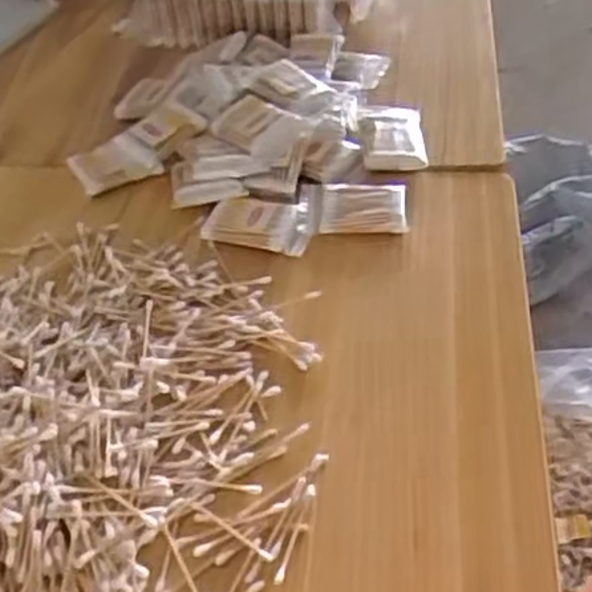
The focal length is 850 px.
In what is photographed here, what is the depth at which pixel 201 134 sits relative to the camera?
0.859 meters

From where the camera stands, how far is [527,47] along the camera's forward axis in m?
1.972

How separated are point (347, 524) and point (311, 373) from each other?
132 mm

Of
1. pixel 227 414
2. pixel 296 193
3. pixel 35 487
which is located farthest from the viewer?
pixel 296 193

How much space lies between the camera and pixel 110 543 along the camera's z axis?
0.567 metres

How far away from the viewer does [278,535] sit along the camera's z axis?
0.573 meters

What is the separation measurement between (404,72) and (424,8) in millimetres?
211

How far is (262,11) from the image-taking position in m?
1.006

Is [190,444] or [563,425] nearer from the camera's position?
[190,444]

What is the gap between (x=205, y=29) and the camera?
1.043 metres

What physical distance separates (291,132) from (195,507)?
1.292 feet

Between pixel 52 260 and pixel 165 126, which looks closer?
pixel 52 260

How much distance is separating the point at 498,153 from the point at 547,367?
381 millimetres

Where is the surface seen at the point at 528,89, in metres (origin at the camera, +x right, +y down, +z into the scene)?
(0.471, -0.418, 1.657)

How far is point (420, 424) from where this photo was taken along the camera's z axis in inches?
25.46

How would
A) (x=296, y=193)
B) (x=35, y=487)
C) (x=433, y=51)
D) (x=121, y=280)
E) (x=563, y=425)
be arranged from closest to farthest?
(x=35, y=487) → (x=121, y=280) → (x=296, y=193) → (x=433, y=51) → (x=563, y=425)

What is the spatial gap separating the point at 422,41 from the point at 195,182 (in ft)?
1.349

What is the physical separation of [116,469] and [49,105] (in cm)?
51.8

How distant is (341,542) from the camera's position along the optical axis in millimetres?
570

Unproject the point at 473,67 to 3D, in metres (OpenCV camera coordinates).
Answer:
(0.210, -0.272, 0.978)

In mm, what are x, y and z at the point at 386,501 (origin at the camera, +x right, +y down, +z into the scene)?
(64, 142, 593)

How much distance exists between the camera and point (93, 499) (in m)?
0.582

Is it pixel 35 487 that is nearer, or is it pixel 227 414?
pixel 35 487
